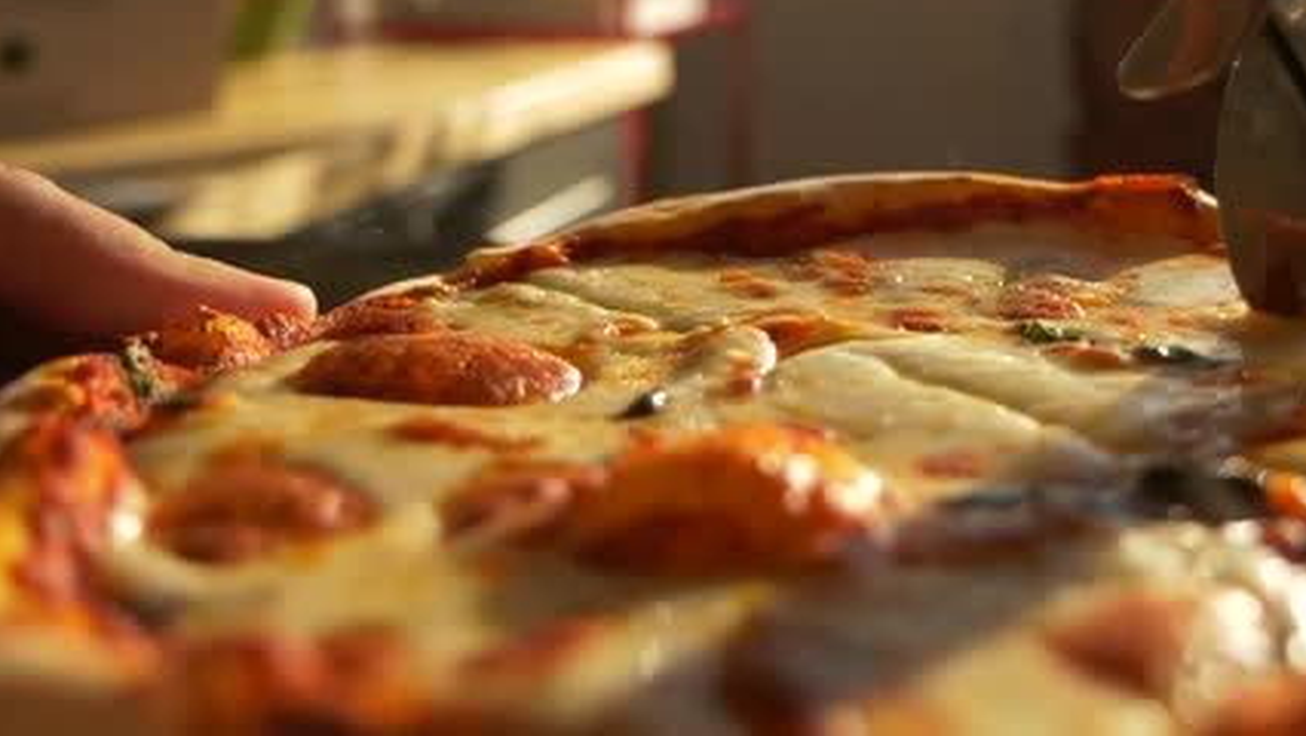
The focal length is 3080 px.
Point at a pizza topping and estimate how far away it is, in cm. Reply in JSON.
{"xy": [728, 504], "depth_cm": 39.4}
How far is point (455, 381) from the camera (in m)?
0.463
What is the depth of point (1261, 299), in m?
0.527
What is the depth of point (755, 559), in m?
0.390
